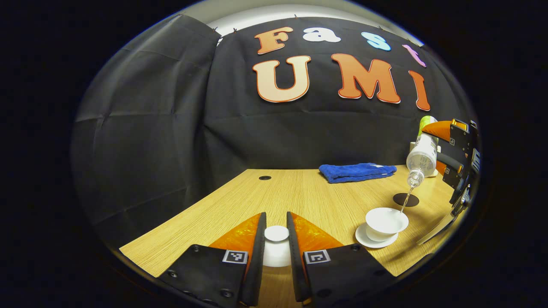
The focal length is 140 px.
Find the depth of the point at (349, 135). No need to be exact.
Answer:
Roughly 620 mm from the viewpoint.
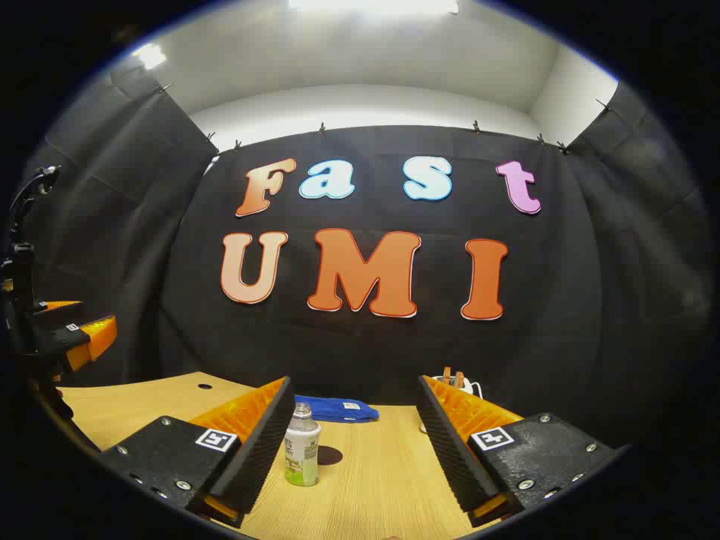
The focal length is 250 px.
Find the depth of the point at (281, 303). No need to be exact.
Answer:
Roughly 647 mm from the viewpoint.
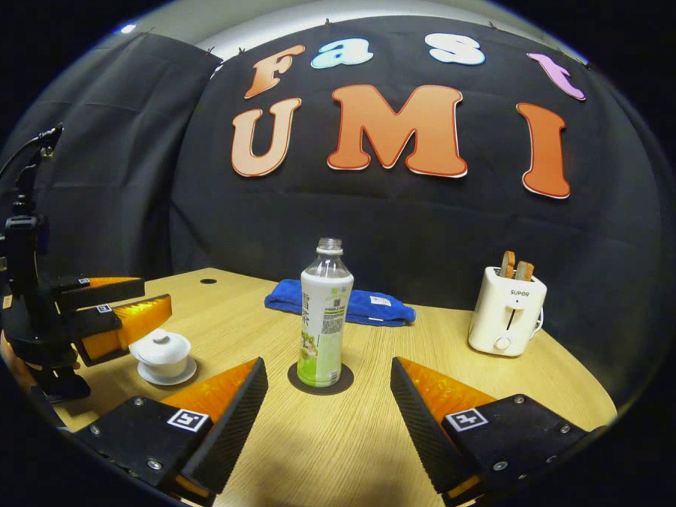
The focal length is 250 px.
Find the depth of the dark round coaster located at (321, 389). No need to be exact.
Answer:
Roughly 200 mm from the viewpoint.
